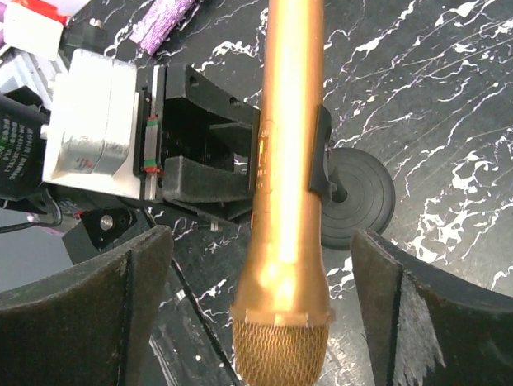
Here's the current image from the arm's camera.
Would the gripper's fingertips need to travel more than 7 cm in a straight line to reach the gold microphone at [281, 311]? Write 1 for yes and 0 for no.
0

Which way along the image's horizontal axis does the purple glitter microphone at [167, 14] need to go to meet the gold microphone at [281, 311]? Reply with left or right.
Right

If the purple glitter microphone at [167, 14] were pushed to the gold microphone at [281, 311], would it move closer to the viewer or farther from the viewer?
Closer

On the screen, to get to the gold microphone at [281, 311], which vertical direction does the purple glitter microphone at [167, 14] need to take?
Down

